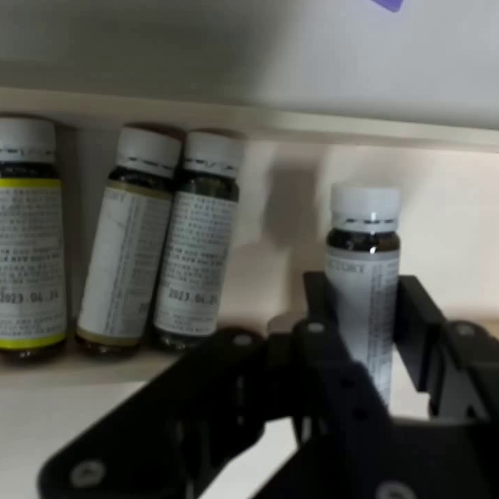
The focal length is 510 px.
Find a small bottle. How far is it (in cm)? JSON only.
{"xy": [137, 202], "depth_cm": 17.3}
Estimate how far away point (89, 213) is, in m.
0.190
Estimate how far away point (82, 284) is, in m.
0.189
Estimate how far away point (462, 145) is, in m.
0.216
